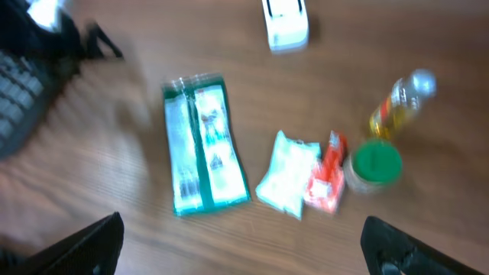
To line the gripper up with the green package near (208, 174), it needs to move 6.6 centimetres to the left.
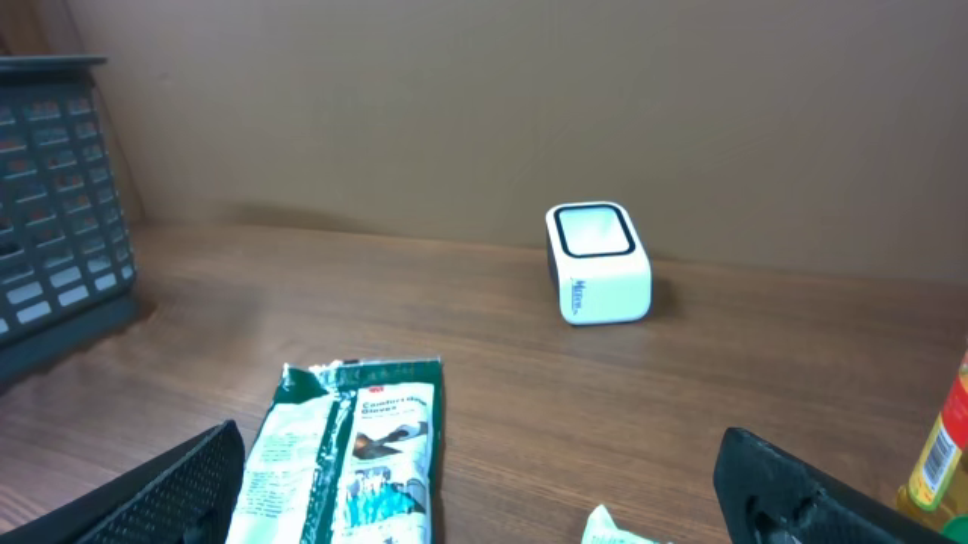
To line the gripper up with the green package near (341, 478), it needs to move 8.8 centimetres to the left.
